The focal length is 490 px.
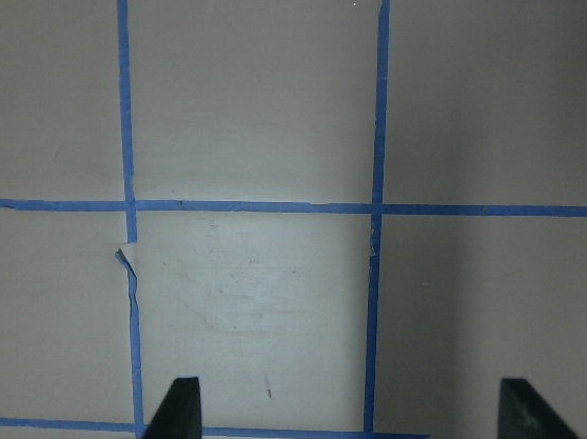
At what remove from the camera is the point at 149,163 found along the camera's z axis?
475mm

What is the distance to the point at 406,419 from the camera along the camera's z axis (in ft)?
1.645

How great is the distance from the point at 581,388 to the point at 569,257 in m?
0.138

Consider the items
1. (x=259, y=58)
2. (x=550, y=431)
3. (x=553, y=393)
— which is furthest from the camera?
(x=553, y=393)

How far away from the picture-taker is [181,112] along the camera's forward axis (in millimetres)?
464

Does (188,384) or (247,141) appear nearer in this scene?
(188,384)

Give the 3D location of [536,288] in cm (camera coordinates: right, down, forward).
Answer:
(23.7, 6.8, 47.0)

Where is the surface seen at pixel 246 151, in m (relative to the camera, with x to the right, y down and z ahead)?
(-0.045, -0.065, 0.466)

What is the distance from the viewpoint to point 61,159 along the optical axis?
480mm

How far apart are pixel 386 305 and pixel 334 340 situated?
6.3 cm

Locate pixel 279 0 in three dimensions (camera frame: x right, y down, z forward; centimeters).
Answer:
(-1.2, -19.8, 44.0)

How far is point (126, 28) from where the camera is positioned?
1.493 ft

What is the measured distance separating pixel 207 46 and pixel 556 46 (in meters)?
0.318

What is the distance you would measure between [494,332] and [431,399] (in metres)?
0.094

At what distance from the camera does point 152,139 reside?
1.545ft

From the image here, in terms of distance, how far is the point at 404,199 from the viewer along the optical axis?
46.4 centimetres

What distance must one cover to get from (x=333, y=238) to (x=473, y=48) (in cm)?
21.6

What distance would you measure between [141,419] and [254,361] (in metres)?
0.138

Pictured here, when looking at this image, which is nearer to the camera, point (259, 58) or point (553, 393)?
point (259, 58)

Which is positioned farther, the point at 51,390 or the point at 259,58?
the point at 51,390

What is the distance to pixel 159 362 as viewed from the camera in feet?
1.670

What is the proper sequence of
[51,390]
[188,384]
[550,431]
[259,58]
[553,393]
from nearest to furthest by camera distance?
[550,431], [188,384], [259,58], [553,393], [51,390]

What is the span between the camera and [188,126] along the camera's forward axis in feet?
1.529
